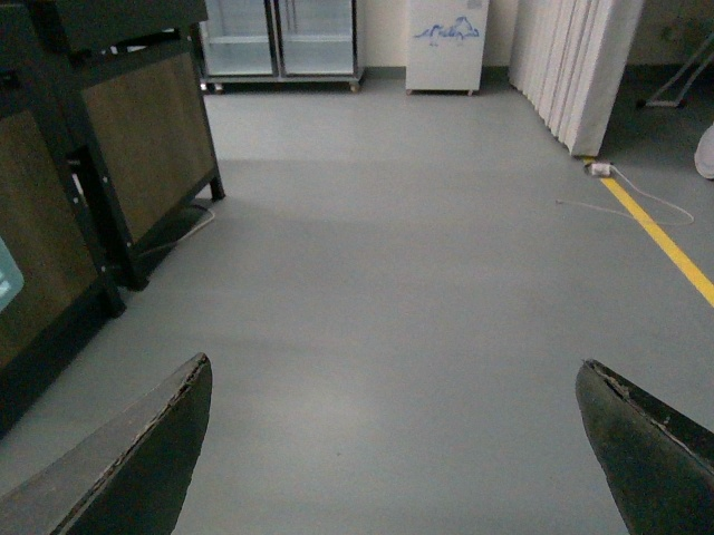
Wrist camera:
From the camera's viewpoint, the farther of the spot at <156, 395> and the dark wooden stand @ <99, 167> is the dark wooden stand @ <99, 167>.
The distance between the lens and the spot at <611, 454> is 8.7 cm.
The z-distance from the camera to the spot at <140, 279> is 125.6 cm.
The segment joining the dark wooden stand @ <99, 167> and the spot at <47, 167> has a length of 15.7 cm.
In this image, the depth of the spot at <5, 439> is roughly 83.4 cm.
As for the spot at <47, 167> and the spot at <163, 501>, the farther away is the spot at <47, 167>.
